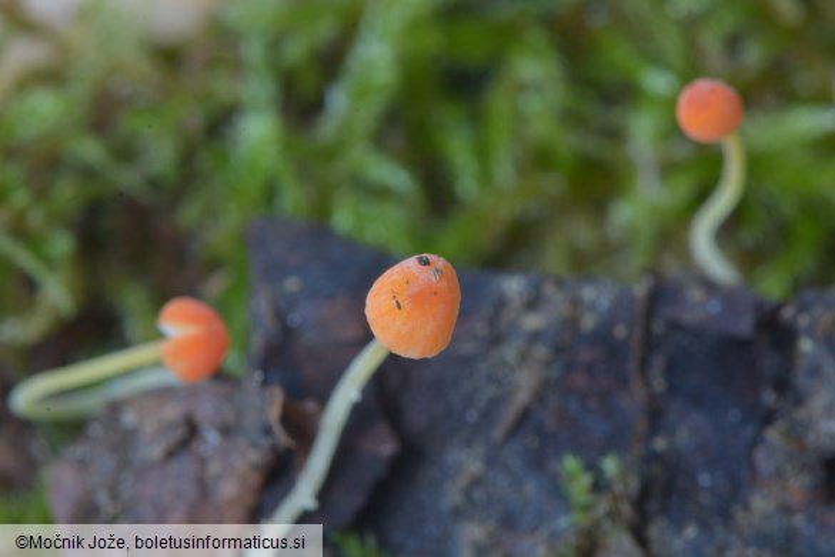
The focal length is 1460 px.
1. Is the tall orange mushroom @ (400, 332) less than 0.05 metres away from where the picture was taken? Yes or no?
No.
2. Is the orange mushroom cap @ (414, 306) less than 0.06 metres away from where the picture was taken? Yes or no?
No.
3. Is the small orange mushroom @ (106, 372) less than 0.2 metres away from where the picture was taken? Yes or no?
Yes.
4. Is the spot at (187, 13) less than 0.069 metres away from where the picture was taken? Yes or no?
No.
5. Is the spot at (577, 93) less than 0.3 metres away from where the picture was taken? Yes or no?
Yes.
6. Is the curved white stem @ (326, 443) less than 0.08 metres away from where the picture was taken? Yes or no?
No.
